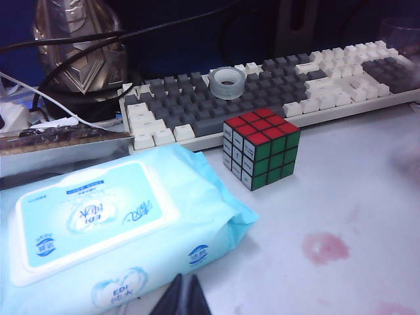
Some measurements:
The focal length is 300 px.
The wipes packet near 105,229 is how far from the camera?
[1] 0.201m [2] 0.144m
1
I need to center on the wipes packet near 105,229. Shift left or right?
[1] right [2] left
2
